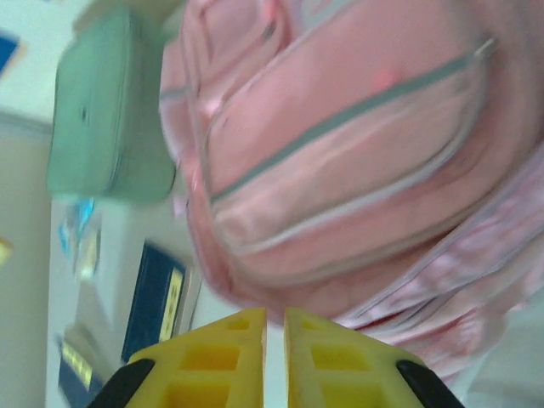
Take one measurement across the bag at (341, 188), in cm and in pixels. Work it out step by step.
Physical size ≈ 28.1 cm
Opposite edges: (189, 188), (538, 188)
Apparent size = 538 − 189 = 349 px
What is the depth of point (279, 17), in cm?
29.9
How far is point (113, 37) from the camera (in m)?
0.433
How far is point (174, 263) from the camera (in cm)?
42.8
